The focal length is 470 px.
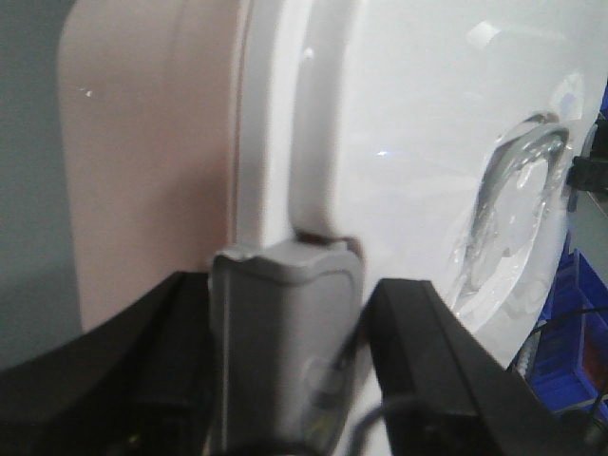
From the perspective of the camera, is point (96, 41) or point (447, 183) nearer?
point (96, 41)

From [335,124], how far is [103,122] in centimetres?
5.8

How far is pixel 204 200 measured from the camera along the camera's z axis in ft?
0.331

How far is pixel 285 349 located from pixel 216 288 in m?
0.018

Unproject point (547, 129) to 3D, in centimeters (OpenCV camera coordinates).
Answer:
(12.2, -3.7, 22.4)

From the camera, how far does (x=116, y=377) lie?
0.072 metres

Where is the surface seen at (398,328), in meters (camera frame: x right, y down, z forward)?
(0.021, 0.023, 0.091)

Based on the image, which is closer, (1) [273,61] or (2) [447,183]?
(1) [273,61]

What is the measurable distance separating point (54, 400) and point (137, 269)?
6.7 centimetres

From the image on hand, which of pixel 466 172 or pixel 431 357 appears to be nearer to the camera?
pixel 431 357

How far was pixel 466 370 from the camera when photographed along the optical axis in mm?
78

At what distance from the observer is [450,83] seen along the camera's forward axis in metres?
0.131

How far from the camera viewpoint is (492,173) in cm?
19.5

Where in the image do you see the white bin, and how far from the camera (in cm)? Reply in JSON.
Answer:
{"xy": [143, 161], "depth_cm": 11.1}

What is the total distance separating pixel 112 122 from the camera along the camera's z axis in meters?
0.112

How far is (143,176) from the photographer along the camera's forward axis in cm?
11.2

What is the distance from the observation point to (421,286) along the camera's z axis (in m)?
0.106

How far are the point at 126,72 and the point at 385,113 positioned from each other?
5.9cm
